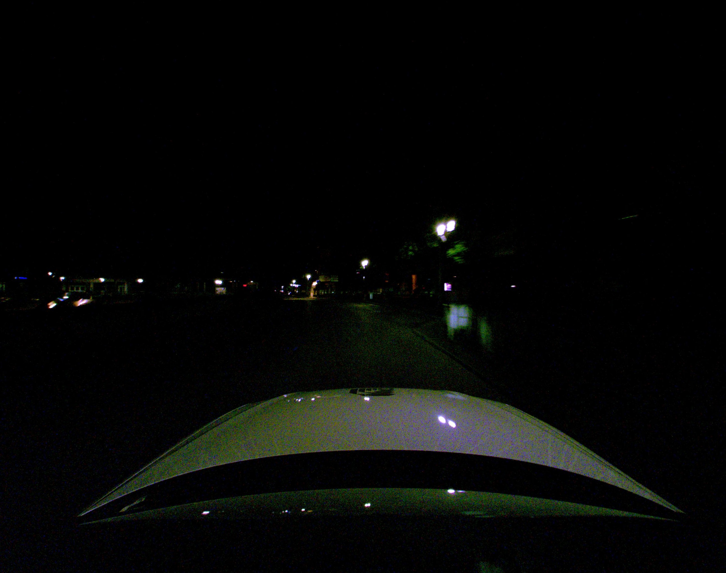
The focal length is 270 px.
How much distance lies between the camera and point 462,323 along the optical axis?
9253mm

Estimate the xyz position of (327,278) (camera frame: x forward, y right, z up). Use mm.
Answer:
(52683, -7910, 1293)

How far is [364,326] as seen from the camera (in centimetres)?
1097

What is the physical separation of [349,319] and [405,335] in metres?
4.84

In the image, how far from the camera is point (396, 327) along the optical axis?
10.4 meters

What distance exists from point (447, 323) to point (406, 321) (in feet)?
9.84

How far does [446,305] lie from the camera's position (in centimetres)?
928

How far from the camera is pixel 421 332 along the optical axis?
27.9 ft

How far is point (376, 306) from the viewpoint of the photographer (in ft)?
74.3

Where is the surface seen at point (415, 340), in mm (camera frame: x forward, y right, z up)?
(7730, 1339, -1565)

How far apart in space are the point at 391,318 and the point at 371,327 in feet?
10.4

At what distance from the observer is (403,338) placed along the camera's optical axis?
8.03 meters

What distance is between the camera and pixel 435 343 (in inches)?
274

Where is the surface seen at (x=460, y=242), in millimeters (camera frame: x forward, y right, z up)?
(18464, 6266, 2828)

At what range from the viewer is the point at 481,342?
6.70 metres
